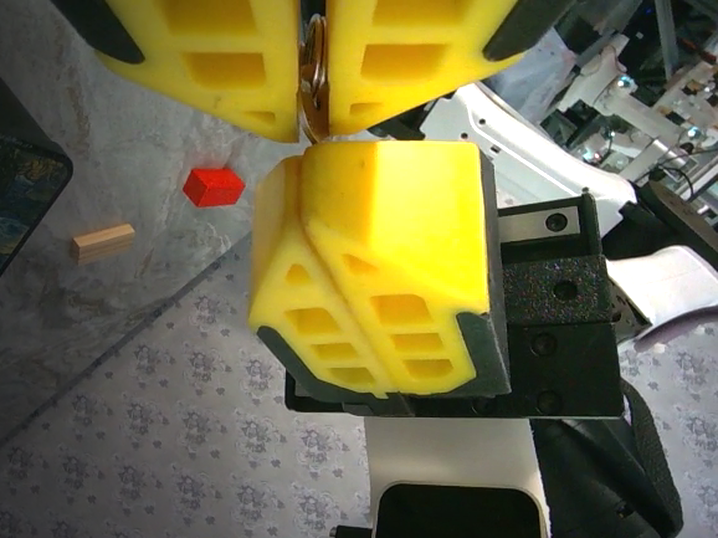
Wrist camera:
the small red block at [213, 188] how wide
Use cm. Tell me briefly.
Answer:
Something like 4.2 cm.
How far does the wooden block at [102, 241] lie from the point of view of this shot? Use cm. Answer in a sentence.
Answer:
That's 48.3 cm.
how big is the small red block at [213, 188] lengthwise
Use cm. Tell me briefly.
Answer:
6.7 cm end to end.
